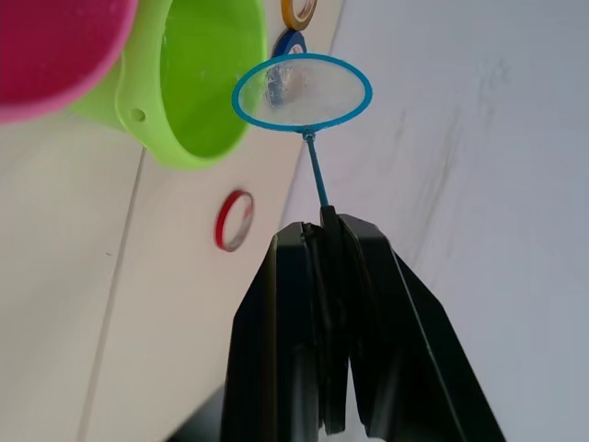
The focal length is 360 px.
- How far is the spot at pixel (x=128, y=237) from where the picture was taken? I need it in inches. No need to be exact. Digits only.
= 12
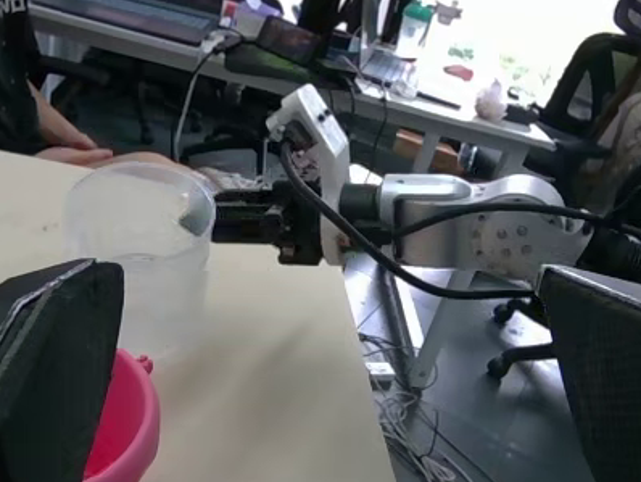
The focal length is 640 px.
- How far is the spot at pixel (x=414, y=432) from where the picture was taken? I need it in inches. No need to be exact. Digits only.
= 53
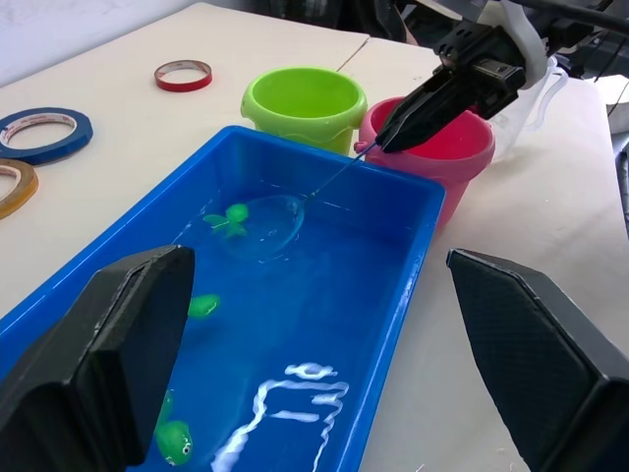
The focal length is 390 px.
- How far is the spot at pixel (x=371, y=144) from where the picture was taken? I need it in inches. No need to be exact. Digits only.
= 12
